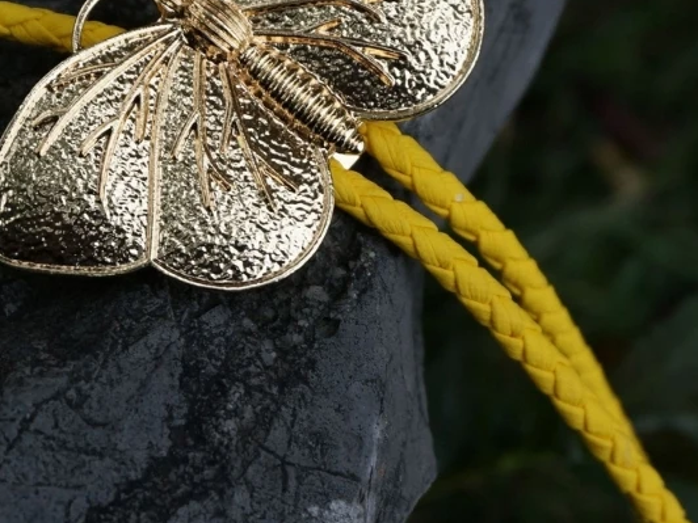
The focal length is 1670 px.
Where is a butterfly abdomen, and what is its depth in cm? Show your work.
Pixel: (301, 97)
Edges: (243, 50), (362, 148)
Size in the image = sqrt((362 - 243)^2 + (148 - 50)^2) = 154 px
Real size: about 1.5 cm
Distance from the camera = focal length * real size / size in the image = 1670 * 1.5 / 154 = 16.3 cm
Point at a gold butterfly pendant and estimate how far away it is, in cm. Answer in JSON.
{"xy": [249, 63], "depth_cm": 16.2}
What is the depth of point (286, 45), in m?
0.17
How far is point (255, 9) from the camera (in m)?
0.16
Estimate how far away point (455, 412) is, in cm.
20.4
